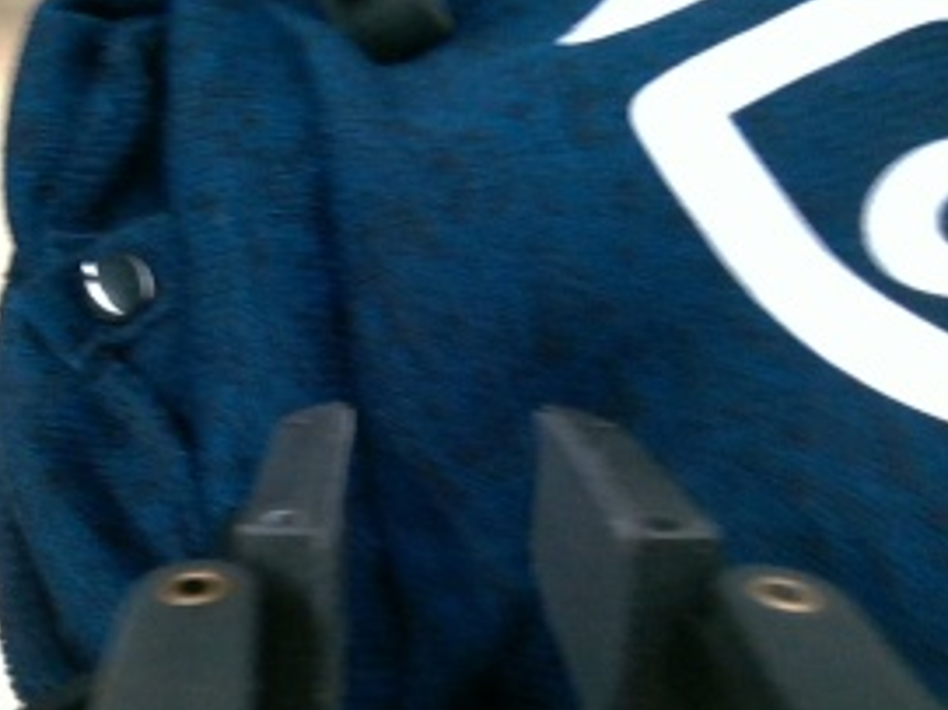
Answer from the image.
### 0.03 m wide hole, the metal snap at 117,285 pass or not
yes

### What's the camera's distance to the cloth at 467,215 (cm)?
14.7

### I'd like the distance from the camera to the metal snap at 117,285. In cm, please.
14.5

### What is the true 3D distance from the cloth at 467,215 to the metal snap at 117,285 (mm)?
68

